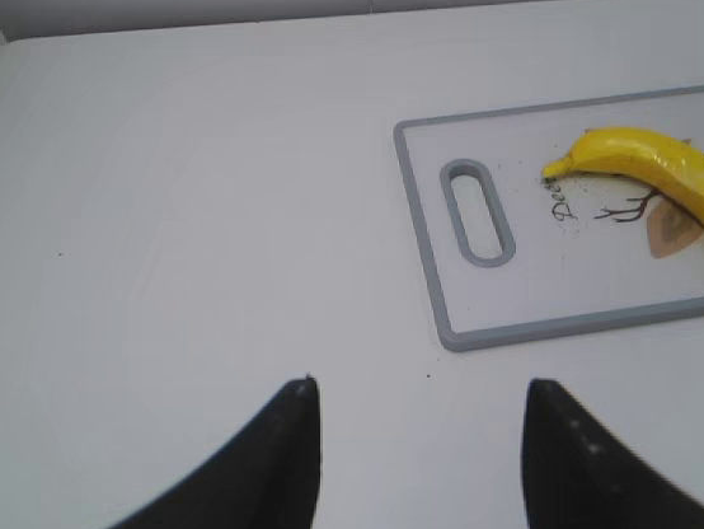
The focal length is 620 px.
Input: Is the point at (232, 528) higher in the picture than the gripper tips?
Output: No
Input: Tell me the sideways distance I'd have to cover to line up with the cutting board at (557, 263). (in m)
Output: 0.099 m right
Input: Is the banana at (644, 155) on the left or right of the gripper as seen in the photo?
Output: Right
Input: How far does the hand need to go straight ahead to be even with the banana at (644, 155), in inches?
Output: ~14.2 in
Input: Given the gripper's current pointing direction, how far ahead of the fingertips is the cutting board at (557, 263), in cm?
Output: ~30.8 cm
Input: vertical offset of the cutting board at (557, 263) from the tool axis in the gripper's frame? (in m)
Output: 0.082 m down
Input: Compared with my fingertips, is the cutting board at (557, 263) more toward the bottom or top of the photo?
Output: Top
